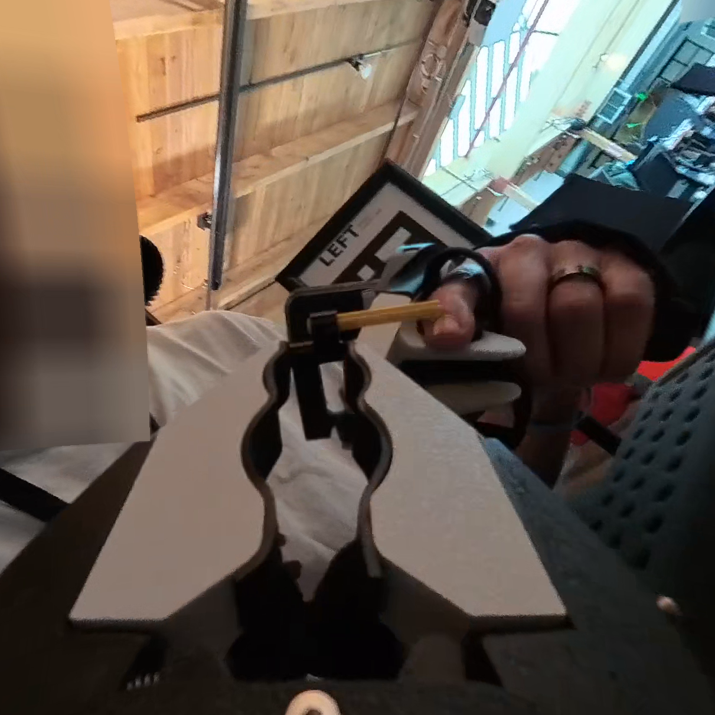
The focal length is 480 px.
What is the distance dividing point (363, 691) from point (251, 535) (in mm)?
30

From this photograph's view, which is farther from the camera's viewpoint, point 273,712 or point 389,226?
point 389,226

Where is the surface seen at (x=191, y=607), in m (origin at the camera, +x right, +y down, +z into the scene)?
(-0.023, 0.034, 0.060)

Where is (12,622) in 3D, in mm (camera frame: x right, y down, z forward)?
(-46, 35, 57)

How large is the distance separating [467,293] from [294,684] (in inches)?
6.78

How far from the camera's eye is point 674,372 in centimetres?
36.2

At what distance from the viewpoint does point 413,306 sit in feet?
0.546

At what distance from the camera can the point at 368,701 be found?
0.048 meters

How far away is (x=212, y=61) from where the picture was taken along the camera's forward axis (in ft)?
10.624

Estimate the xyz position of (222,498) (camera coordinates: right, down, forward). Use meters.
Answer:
(-0.023, 0.024, 0.078)

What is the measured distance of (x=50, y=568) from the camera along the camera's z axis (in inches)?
2.53

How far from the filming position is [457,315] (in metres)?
0.176

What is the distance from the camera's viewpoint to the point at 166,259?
3.905 metres

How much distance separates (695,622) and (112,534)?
19.5 cm

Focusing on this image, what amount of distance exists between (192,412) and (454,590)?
6.4 cm

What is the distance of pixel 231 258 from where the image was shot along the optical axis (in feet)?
15.913

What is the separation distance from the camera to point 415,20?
4.882 m

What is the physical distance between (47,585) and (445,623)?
5.6cm

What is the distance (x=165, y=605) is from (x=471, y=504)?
5.0cm
